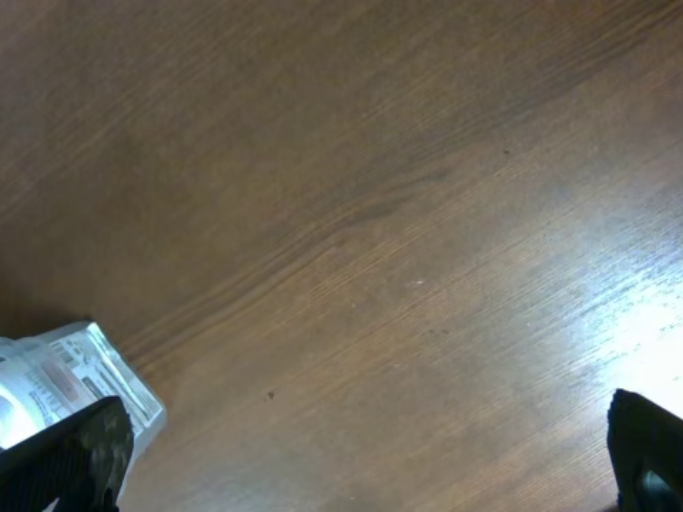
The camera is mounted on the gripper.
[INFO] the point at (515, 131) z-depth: 34.4 cm.
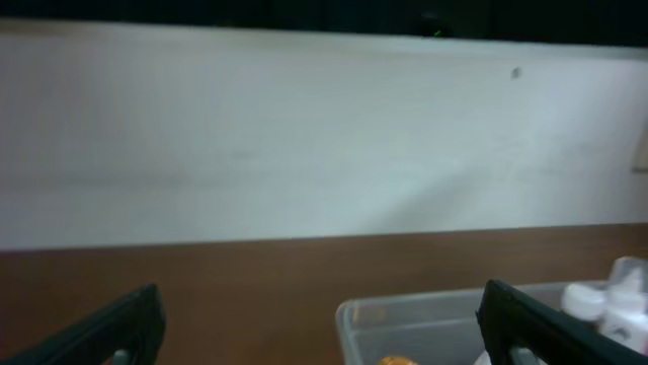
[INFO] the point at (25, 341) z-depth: 38.1 cm.
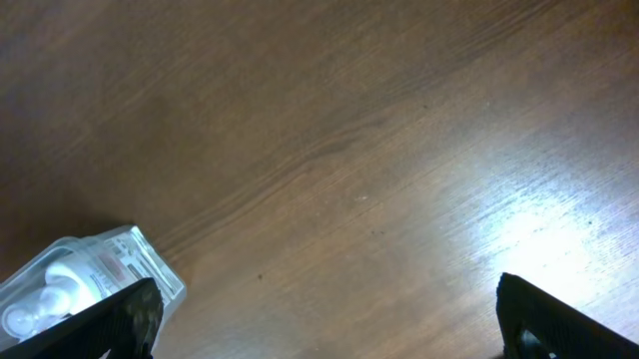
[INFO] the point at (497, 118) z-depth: 34.7 cm.
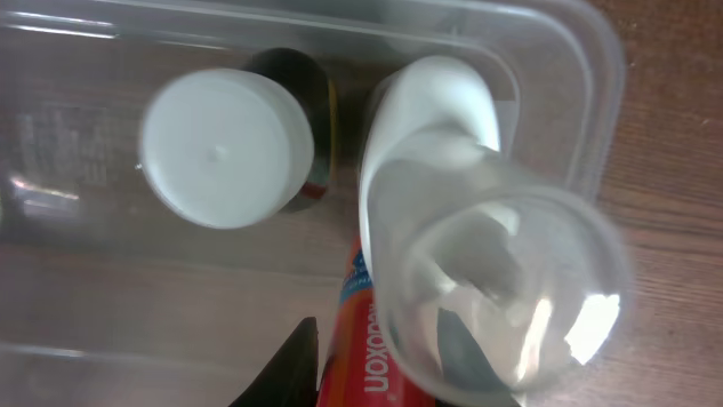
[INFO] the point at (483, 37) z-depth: 16.9 cm.
